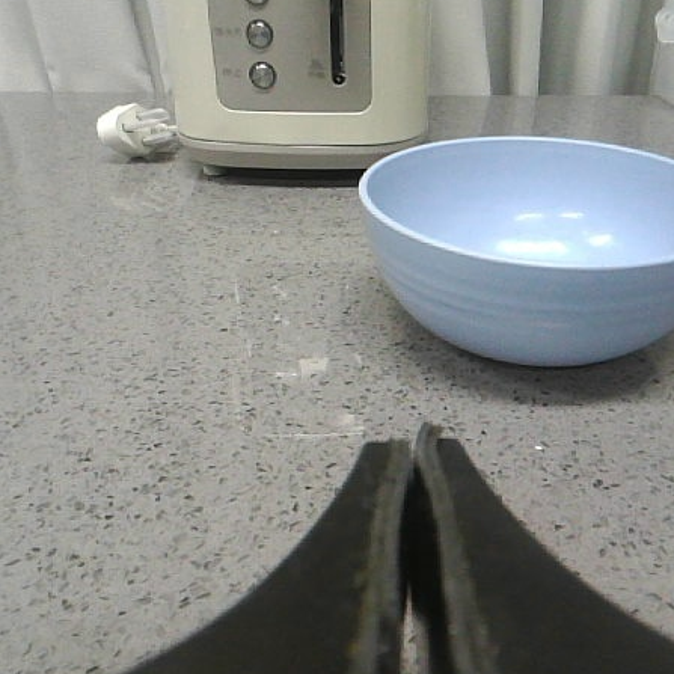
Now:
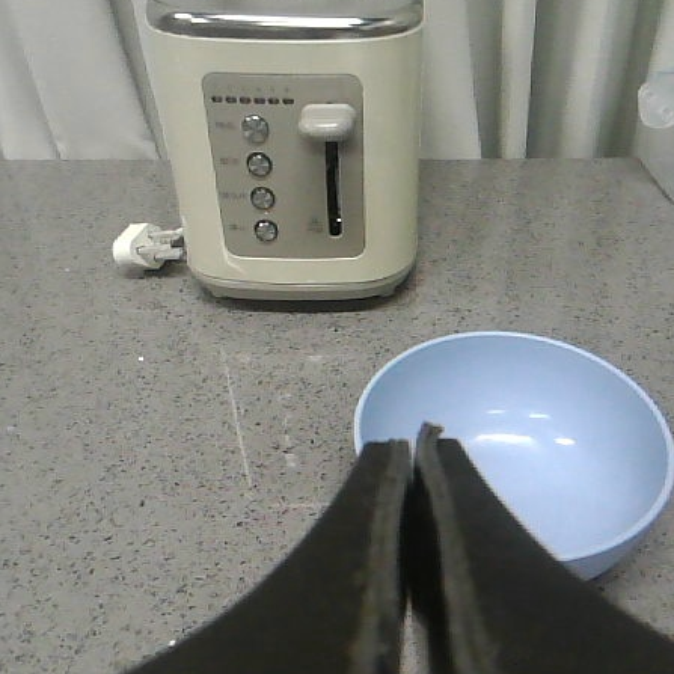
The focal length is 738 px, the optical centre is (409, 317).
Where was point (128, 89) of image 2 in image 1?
[126, 14]
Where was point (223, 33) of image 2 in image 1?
out of view
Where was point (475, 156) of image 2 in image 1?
[485, 92]
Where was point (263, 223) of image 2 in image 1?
[259, 66]
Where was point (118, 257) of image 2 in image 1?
[103, 134]
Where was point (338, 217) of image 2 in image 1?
[341, 61]
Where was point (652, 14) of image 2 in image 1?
out of view
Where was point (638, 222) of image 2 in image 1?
[662, 133]
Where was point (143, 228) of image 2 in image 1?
[131, 107]
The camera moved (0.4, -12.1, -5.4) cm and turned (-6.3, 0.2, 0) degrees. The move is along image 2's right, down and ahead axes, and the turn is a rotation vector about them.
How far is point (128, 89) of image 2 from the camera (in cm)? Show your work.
Same point in image 1: (126, 14)
Lens distortion: small
Without the rotation = (126, 14) rotated by (6.3, -0.2, 0) degrees = (108, -86)
Shift in y = -86 - 89 = -175 px
Pixels from centre = -86 - 317 = -403 px
Depth = (focal length × move down - pixels from centre × move ahead) / shift = (738 × (-12.1) - (-403) × (-5.4)) / (-175) = (-8929.8 - 2176.2) / (-175) = -11106 / (-175) = 63.5 cm
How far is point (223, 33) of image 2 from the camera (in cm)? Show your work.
Same point in image 1: out of view, so can't triangulate
Depth ≈ 37.3 cm
